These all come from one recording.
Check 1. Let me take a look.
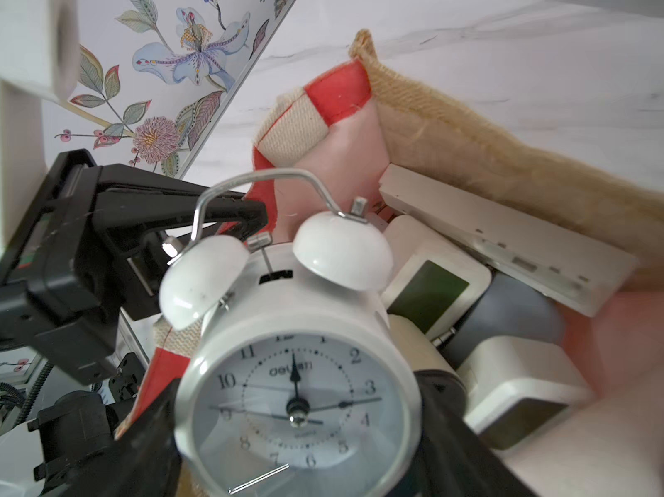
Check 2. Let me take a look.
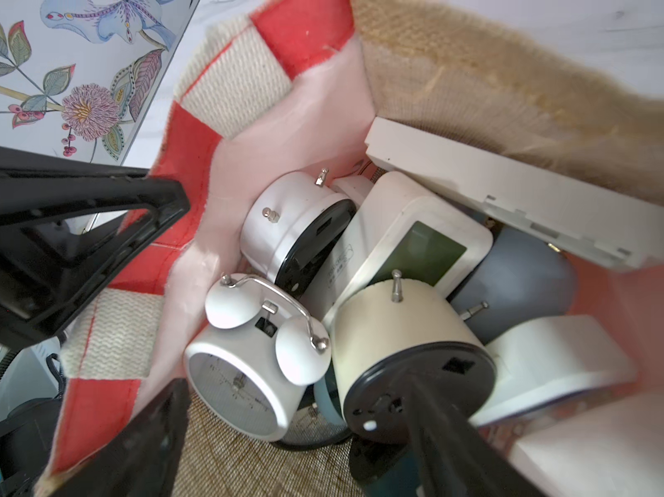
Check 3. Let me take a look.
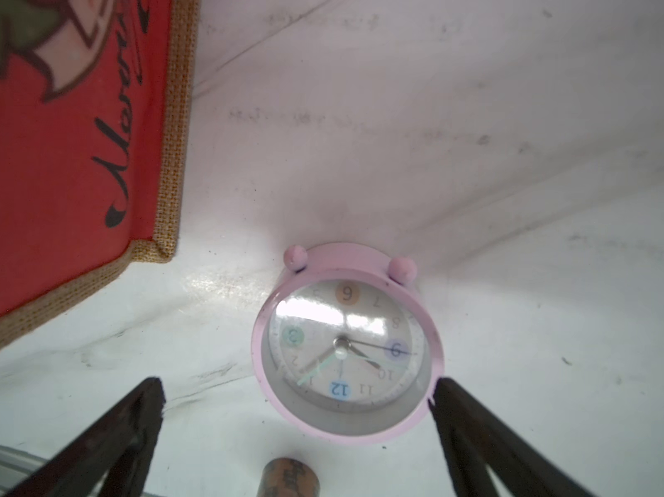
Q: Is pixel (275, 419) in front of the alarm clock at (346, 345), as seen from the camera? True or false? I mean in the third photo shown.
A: False.
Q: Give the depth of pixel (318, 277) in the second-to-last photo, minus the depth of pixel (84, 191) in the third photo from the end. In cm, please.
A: 8.4 cm.
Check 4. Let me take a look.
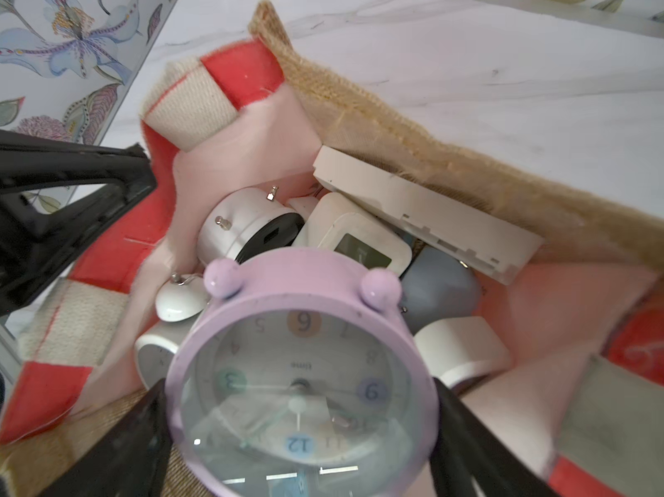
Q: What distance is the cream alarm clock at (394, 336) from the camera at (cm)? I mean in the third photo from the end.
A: 13.5 cm.
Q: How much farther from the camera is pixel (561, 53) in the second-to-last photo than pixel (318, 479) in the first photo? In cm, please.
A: 3.2 cm.
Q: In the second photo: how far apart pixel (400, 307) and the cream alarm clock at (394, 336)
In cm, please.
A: 1.6 cm.
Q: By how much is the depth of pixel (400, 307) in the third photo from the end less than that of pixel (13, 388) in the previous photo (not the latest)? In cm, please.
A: 4.3 cm.
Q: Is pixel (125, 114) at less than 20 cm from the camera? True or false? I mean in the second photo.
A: False.
